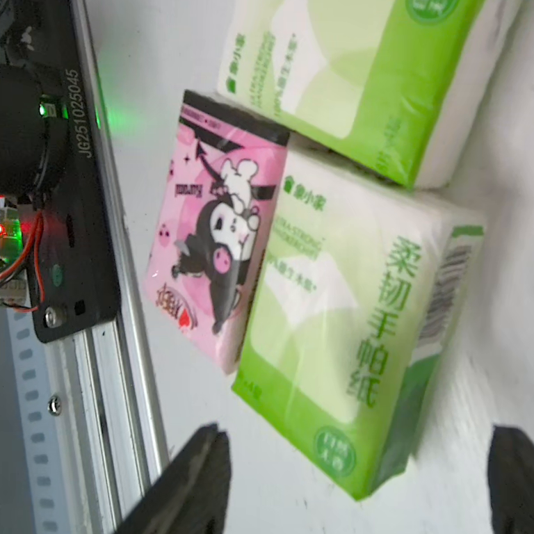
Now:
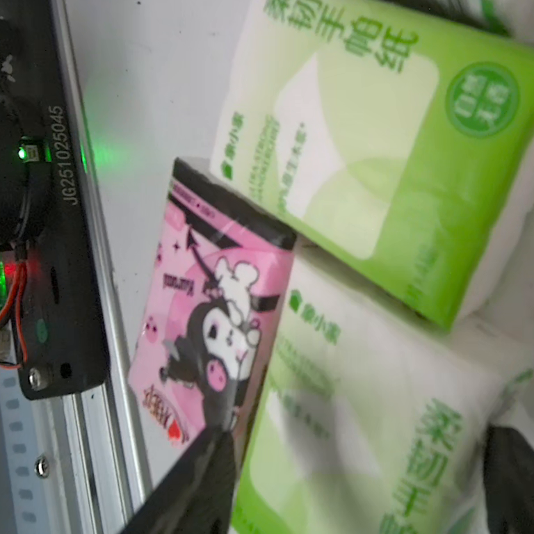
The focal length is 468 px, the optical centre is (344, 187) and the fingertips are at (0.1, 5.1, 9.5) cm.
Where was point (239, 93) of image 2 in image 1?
[241, 18]
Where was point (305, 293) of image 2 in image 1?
[297, 177]
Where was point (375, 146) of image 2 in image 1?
[351, 43]
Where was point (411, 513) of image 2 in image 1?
[383, 335]
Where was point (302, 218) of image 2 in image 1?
[293, 113]
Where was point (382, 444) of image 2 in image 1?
[359, 282]
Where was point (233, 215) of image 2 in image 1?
[236, 123]
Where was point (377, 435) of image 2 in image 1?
[355, 277]
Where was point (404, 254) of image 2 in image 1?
[375, 126]
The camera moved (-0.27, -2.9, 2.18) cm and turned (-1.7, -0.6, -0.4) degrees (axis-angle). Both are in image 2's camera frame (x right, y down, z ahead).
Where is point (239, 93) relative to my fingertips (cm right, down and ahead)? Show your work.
Match in image 1: (241, 18)
Lens distortion: small
With the camera's turn undone = (241, 18) rotated by (1.7, 0.6, 0.4) degrees = (246, 2)
Disparity in y = 2 − 93 = -91 px
Pixels from centre = 2 − 187 = -185 px
Depth = (focal length × move down − pixels from centre × move ahead) ÷ disparity = (468 × (-2.9) − (-185) × 2.18) ÷ (-91) = (-1357.2 − (-403.3)) ÷ (-91) = -953.9 ÷ (-91) = 10.5 cm
Right of the camera = (x − centre x) × depth ÷ focal length = (239 − 344) × 10.5 ÷ 468 = -2.4 cm
Down from the camera = (y − centre y) × depth ÷ focal length = (93 − 187) × 10.5 ÷ 468 = -2.1 cm
From the fingertips = (right, down, depth) − fingertips = (-2.4, -2.1, 10.5) − (0.1, 5.1, 9.5) = (-2.5, -7.2, 1.0) cm
Between the fingers? no
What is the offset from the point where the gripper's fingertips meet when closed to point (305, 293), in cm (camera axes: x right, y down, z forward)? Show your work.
Match in image 1: (297, 177)
Lens distortion: small
With the camera's turn undone = (297, 177) rotated by (1.7, 0.6, 0.4) degrees = (302, 163)
Disparity in y = 163 − 293 = -130 px
Pixels from centre = 163 − 187 = -24 px
Depth = (focal length × move down − pixels from centre × move ahead) ÷ disparity = (468 × (-2.9) − (-24) × 2.18) ÷ (-130) = (-1357.2 − (-52.32)) ÷ (-130) = -1304.88 ÷ (-130) = 10.0 cm
Right of the camera ≈ -0.8 cm
Down from the camera ≈ 2.1 cm
From the fingertips = (right, down, depth) − fingertips = (-0.8, 2.1, 10.0) − (0.1, 5.1, 9.5) = (-0.9, -3.0, 0.5) cm
Between the fingers? no
